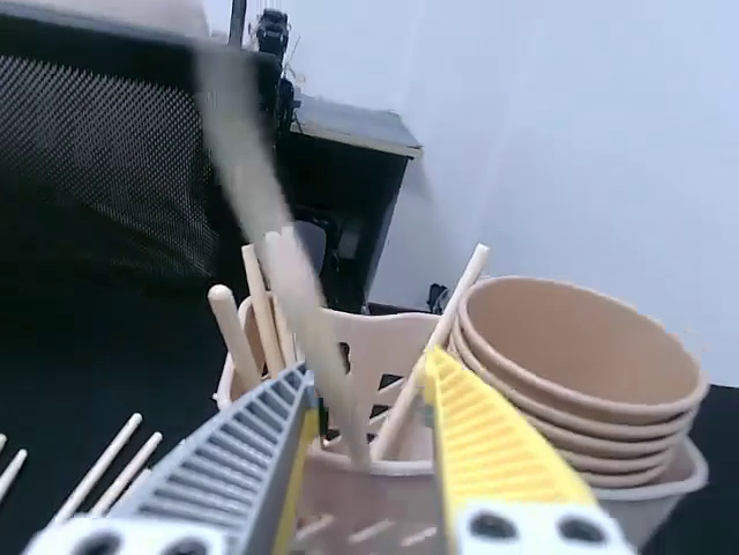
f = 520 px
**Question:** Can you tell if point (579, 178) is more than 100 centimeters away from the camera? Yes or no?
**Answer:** yes

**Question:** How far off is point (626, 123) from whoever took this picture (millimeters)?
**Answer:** 1152 millimeters

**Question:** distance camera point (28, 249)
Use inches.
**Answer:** 18.9 inches

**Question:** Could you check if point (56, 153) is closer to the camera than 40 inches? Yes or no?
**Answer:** yes

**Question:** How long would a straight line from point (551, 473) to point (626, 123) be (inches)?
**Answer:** 49.3 inches

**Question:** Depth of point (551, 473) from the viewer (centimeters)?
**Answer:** 8.7 centimeters

